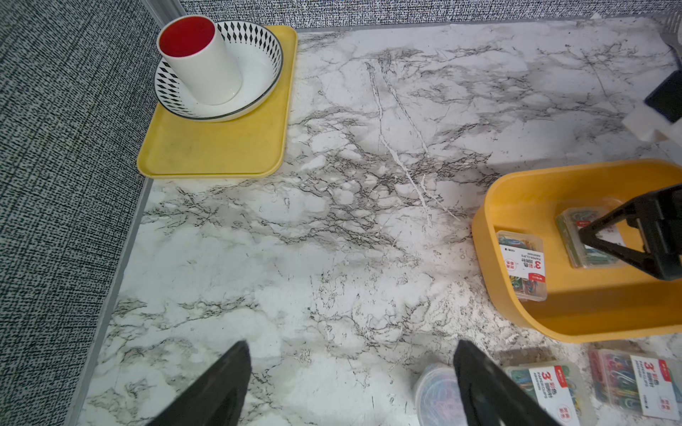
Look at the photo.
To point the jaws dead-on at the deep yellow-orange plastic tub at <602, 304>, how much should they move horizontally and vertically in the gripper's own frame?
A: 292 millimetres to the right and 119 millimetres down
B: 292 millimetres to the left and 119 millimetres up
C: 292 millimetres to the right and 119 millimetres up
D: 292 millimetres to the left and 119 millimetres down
A
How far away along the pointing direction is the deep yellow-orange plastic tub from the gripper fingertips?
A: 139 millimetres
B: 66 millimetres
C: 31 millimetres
A
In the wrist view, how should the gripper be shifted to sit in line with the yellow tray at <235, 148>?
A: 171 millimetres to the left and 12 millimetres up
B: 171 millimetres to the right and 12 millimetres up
A
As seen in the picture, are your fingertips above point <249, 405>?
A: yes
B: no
A
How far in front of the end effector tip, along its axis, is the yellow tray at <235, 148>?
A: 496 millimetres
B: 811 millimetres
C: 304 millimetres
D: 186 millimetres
C
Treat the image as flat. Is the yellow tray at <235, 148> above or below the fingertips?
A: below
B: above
B
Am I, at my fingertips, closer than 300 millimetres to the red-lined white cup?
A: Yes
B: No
B
